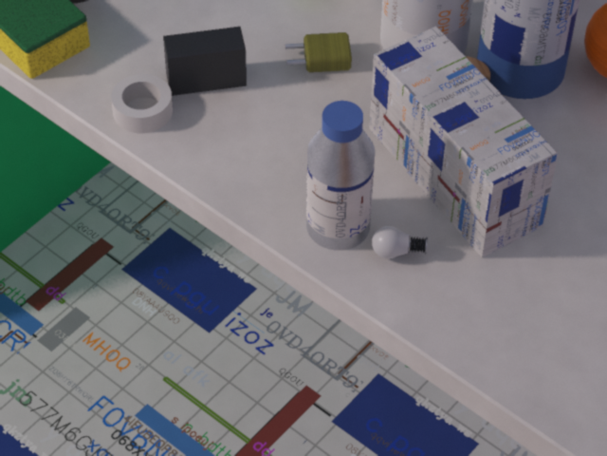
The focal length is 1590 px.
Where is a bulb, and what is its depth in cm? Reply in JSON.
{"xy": [396, 242], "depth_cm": 121.6}
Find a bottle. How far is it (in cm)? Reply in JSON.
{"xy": [340, 179], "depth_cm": 117.1}
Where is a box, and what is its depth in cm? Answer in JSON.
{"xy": [461, 141], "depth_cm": 119.2}
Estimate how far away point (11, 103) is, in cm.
217.7
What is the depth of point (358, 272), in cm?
122.5
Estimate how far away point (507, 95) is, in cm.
134.0
